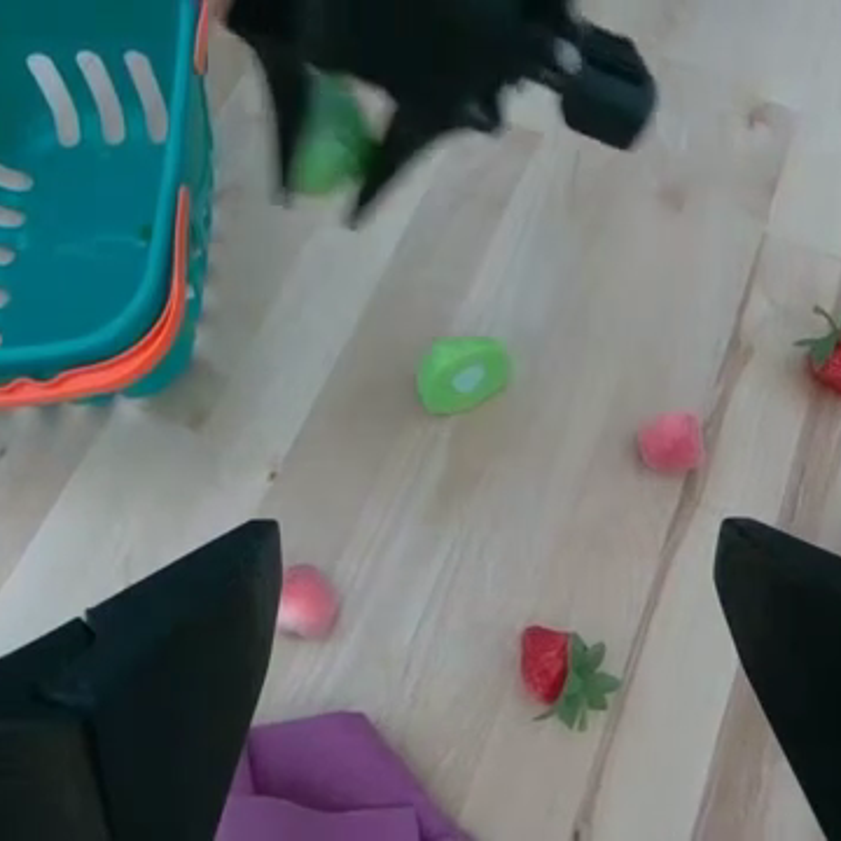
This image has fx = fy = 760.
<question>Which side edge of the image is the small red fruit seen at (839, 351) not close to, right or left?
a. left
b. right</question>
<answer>a</answer>
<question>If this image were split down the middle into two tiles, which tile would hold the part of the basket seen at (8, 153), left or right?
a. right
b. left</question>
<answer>b</answer>
